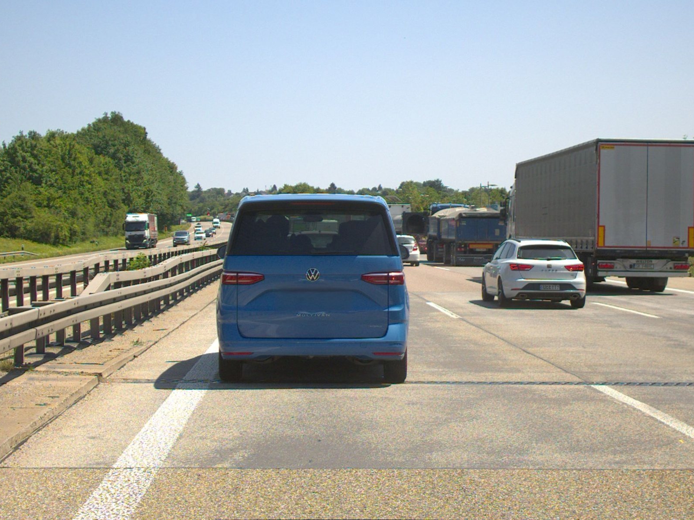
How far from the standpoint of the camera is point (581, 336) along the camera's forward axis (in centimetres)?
2119

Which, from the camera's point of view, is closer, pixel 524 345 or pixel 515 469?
pixel 515 469

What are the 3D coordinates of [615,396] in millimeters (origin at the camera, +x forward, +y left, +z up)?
(13616, -2450, -1238)

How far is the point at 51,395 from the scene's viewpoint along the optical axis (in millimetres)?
12520

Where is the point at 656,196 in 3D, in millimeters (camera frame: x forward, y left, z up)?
(37529, -7775, 1597)

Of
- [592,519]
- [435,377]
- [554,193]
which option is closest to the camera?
[592,519]

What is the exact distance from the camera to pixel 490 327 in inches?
918

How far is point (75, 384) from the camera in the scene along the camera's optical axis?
13.6m

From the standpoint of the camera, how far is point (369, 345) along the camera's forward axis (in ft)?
45.0

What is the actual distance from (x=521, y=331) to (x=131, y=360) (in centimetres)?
764

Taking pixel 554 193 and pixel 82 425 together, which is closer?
pixel 82 425

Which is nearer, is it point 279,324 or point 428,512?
point 428,512

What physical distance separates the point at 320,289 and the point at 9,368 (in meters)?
3.19

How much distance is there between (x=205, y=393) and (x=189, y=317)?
498 inches

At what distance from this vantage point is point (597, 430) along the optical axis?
1106 cm

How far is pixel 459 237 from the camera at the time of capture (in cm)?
7742

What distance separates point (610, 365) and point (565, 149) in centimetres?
2805

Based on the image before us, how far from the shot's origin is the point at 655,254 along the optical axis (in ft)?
125

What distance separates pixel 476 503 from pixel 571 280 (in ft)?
70.5

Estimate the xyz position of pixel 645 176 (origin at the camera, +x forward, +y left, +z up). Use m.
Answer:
(37.55, -7.52, 2.09)

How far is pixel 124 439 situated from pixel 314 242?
4.17 metres

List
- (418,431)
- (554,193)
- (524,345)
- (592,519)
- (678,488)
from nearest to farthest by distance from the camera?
(592,519) → (678,488) → (418,431) → (524,345) → (554,193)

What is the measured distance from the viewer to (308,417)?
11788mm
